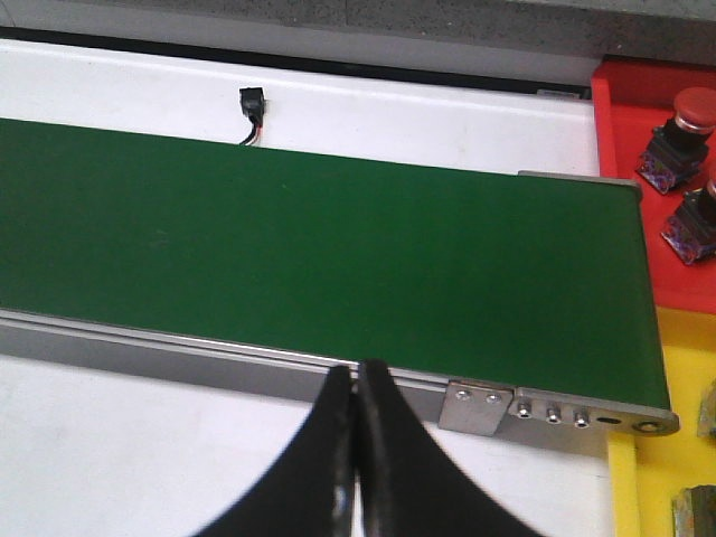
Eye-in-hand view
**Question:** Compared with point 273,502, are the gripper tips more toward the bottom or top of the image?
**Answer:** top

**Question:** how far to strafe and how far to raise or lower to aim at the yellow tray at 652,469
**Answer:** right: 16.8 centimetres and down: 15.7 centimetres

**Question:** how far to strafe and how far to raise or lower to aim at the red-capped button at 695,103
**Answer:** right: 23.3 centimetres and up: 3.4 centimetres

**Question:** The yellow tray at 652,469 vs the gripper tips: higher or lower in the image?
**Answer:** lower

